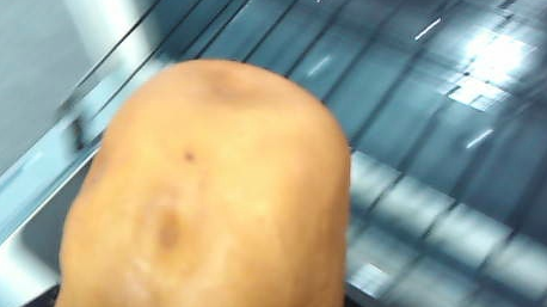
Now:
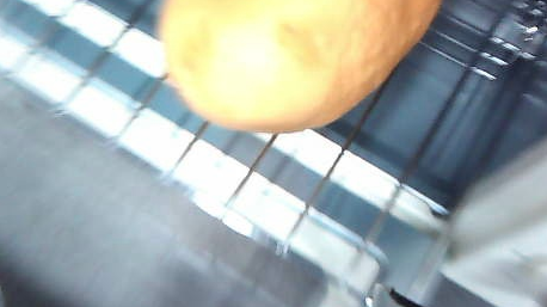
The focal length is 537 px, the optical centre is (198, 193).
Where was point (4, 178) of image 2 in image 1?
hidden
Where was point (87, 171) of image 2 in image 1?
hidden
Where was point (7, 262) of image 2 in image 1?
out of view
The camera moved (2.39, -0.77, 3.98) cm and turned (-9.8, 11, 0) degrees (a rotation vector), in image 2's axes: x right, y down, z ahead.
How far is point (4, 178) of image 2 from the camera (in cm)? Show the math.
Same point in image 1: hidden, so can't triangulate
Estimated depth: about 26.2 cm
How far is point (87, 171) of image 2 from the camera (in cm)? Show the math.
Same point in image 1: hidden, so can't triangulate
Estimated depth: about 26.4 cm
